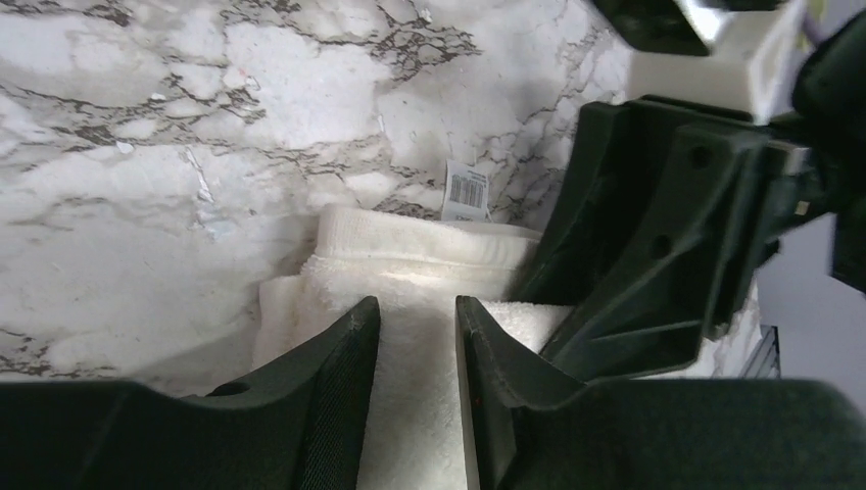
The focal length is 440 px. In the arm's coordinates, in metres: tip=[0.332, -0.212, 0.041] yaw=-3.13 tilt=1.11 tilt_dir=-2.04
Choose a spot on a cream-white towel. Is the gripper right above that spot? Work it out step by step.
Cream-white towel: at (410, 260)
Spot straight below the gripper: (401, 304)
Offset right in the picture: about 0.013 m
Offset up in the picture: about 0.016 m
Picture right, in the arm's axes = (cos(yaw), sin(yaw)) = (cos(-3.13), sin(-3.13)) = (-1.000, -0.012)
Picture up, in the arm's axes = (-sin(yaw), cos(yaw)) = (0.012, -1.000)
Move = offset right * picture right + offset up * picture up = 0.013 * (-1.000, -0.012) + 0.016 * (0.012, -1.000) = (-0.013, -0.016) m
Goal = tip + move = (0.332, -0.212) + (-0.013, -0.016) = (0.319, -0.228) m
Length of the move = sqrt((-0.013)^2 + (-0.016)^2) = 0.021 m
Lined up (within 0.02 m)? 0.021 >= 0.02, so no
